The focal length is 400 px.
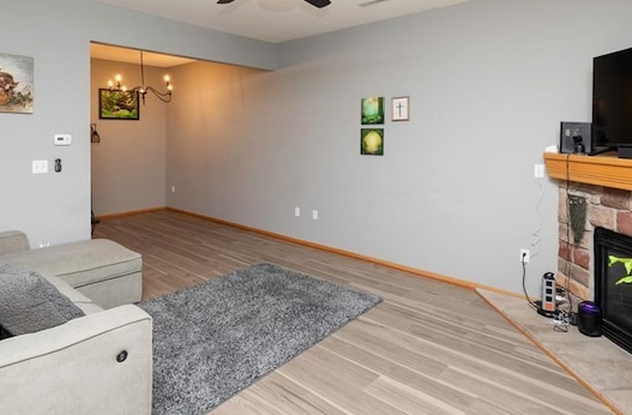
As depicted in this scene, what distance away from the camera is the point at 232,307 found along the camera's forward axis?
3.40 meters

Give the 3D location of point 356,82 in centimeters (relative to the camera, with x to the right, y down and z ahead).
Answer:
(48, -148, 472)

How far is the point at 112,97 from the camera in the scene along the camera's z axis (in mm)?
7069

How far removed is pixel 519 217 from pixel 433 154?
1.04 meters

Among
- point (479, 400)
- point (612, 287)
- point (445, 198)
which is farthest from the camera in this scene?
point (445, 198)

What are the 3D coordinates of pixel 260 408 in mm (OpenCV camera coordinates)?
(-296, 1074, 2176)

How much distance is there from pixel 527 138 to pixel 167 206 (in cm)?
655

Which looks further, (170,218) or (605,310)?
(170,218)

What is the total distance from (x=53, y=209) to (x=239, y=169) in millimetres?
2973

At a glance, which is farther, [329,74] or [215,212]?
[215,212]

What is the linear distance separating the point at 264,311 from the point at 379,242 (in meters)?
1.87

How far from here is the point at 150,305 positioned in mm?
3407

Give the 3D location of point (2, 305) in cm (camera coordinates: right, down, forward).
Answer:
(-123, 38, 158)

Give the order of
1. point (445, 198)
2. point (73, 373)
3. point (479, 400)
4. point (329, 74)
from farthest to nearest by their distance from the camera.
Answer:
point (329, 74) > point (445, 198) > point (479, 400) > point (73, 373)

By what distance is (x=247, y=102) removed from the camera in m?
6.13

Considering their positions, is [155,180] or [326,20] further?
[155,180]

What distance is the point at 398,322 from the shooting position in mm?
3229

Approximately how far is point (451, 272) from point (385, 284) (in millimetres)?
706

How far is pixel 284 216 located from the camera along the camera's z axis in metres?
5.76

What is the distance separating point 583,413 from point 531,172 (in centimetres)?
203

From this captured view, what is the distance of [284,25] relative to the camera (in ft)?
15.1

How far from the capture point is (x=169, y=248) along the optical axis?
523 centimetres

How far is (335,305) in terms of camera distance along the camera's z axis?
350 cm
